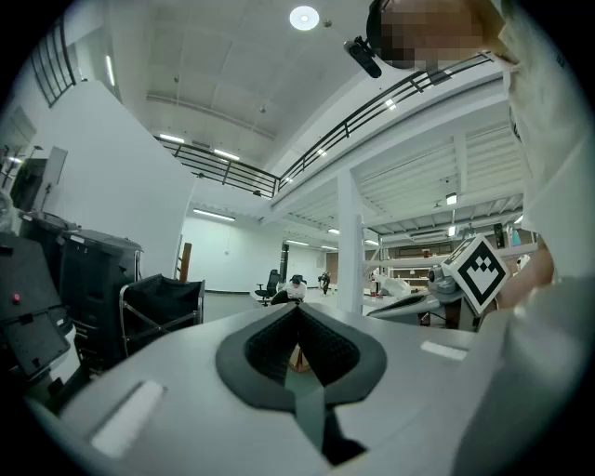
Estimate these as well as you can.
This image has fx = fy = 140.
Seen from the camera, the point at column 375, row 113 lies at a depth of 1.68 m.
Between the point at column 392, row 273 and the point at column 387, row 200, the distance is 3.81 m.
Seen from the camera, the point at column 392, row 273 lies further off than the point at column 385, row 297 by about 3.78 m.
